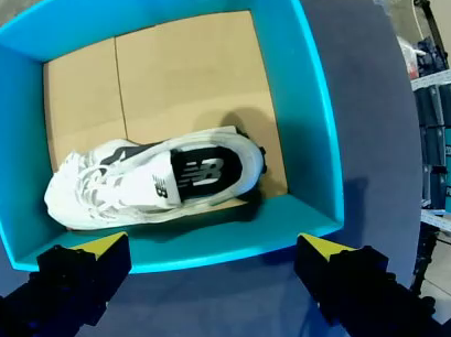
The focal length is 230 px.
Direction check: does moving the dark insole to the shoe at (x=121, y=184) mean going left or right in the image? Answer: left
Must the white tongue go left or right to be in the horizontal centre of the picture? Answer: right
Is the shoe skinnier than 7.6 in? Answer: yes
